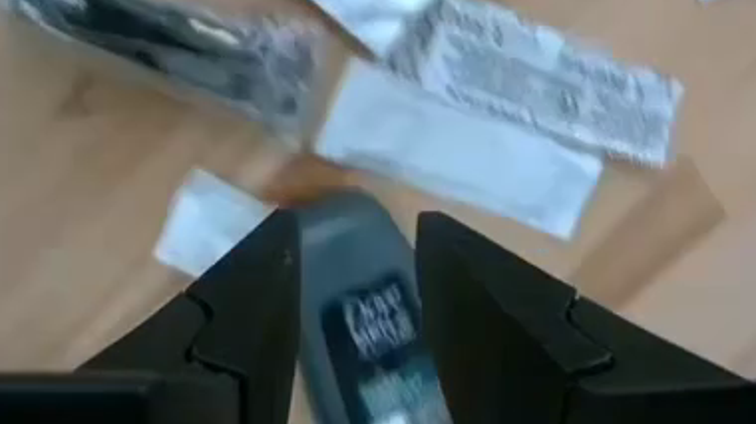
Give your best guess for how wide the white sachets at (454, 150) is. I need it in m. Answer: roughly 0.026 m
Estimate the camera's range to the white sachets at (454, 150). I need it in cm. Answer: roughly 18.7 cm
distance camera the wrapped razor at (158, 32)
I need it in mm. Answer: roughly 158 mm
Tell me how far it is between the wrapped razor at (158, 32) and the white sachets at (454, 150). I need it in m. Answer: roughly 0.090 m
